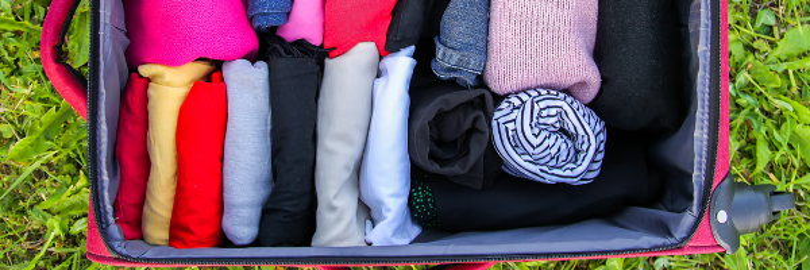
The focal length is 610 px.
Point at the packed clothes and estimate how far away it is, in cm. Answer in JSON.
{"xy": [292, 143], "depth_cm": 61.0}
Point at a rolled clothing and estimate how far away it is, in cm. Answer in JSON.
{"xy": [537, 195], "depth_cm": 66.1}
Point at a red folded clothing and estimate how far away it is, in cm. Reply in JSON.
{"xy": [200, 166], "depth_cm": 59.7}
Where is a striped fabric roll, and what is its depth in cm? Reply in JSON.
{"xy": [548, 138], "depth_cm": 62.6}
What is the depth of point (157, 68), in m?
0.607
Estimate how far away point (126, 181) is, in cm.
61.6
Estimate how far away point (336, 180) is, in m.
0.607
